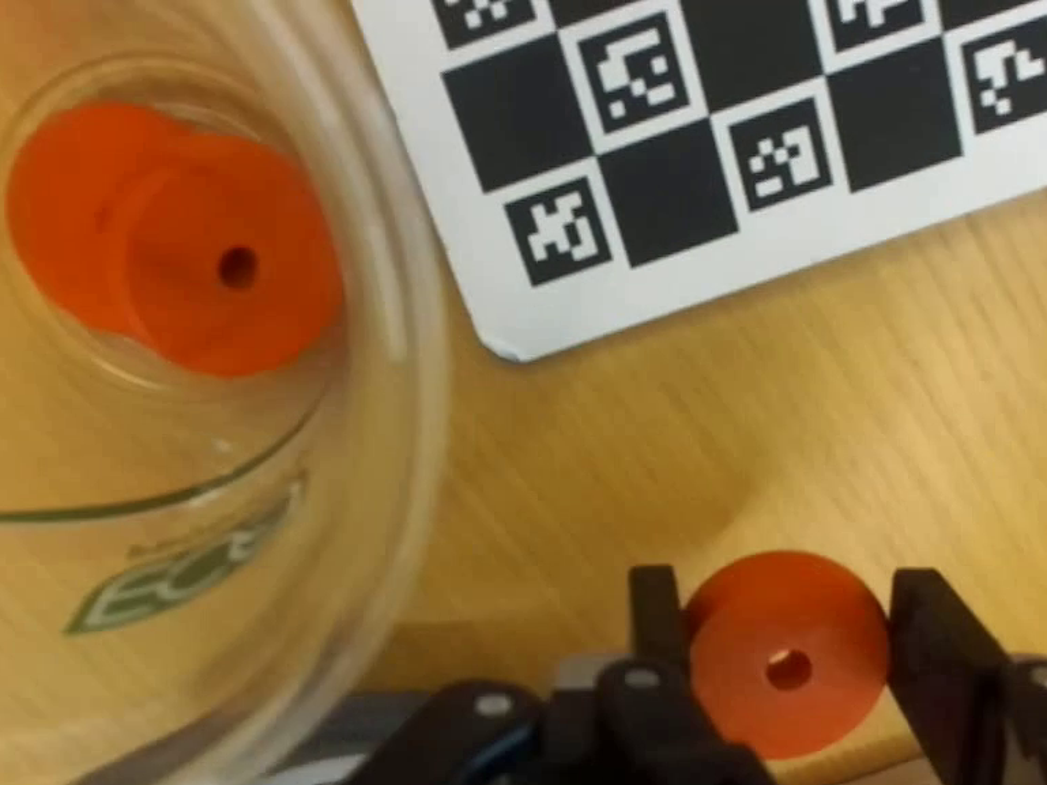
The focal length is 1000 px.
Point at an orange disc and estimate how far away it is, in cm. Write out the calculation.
Location: (787, 623)
Opposite edges: (781, 553), (797, 755)
Apparent size = √((797 − 781)² + (755 − 553)²) = 203 px
True size ≈ 3.5 cm
Distance from the camera = focal length × true size / apparent size = 1000 × 3.5 / 203 = 17.2 cm
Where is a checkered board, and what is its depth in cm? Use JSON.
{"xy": [673, 147], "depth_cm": 17.0}
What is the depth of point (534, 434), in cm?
19.5
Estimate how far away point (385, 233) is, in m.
0.173
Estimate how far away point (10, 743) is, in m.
0.206
